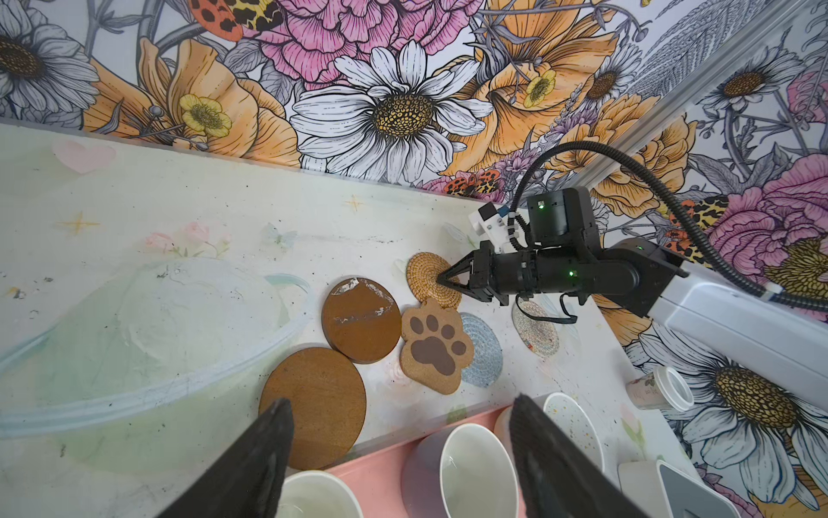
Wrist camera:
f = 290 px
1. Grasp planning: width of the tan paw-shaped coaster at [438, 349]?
It measures about 11.4 cm.
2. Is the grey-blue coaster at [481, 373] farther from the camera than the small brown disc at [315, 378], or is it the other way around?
The more distant is the grey-blue coaster.
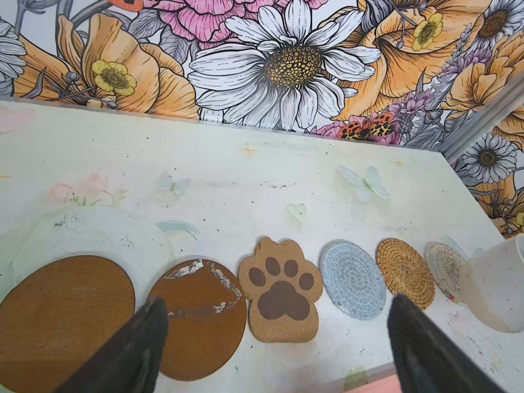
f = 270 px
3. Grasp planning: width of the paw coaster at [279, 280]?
It measures about 10.8 cm.
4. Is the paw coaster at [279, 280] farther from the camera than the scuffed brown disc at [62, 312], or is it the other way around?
The more distant is the paw coaster.
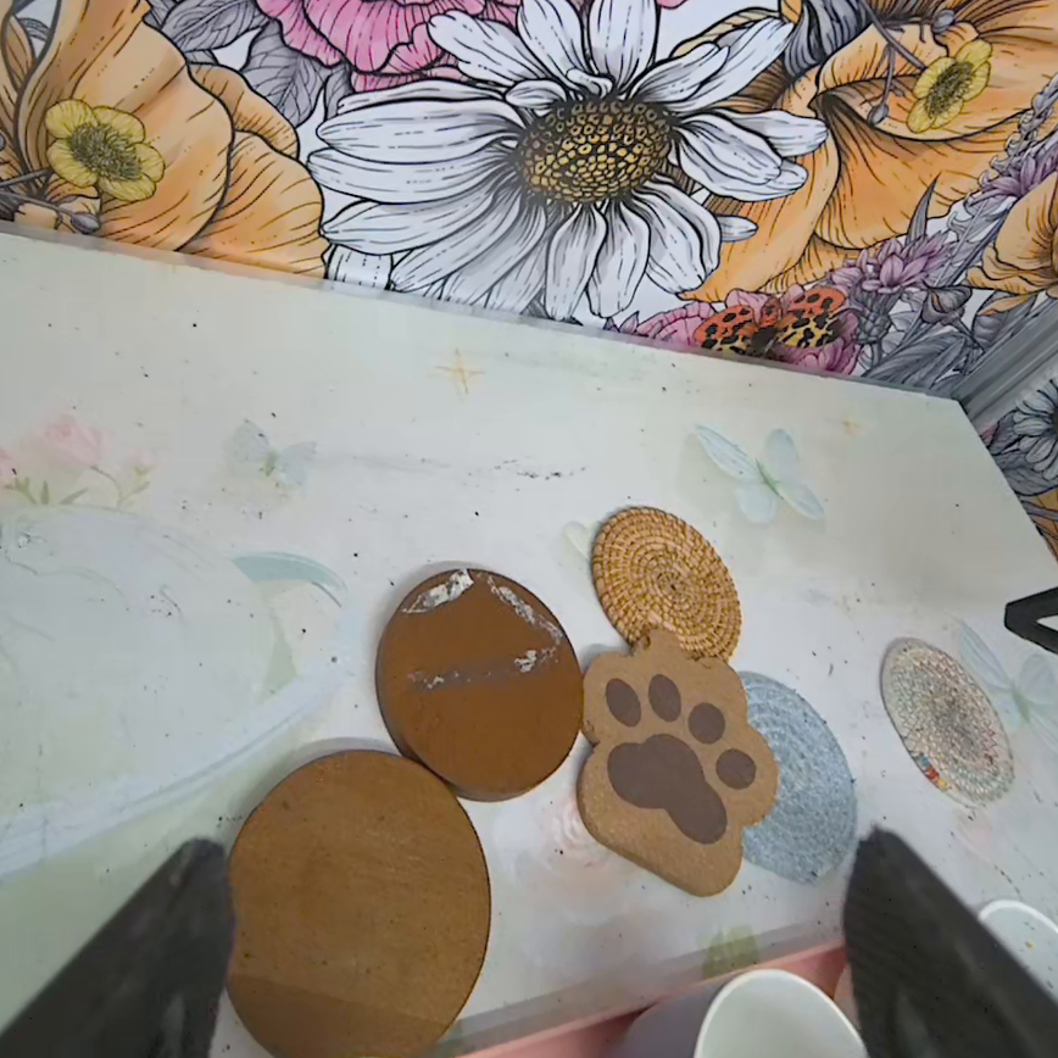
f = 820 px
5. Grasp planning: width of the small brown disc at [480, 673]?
It measures about 10.9 cm.
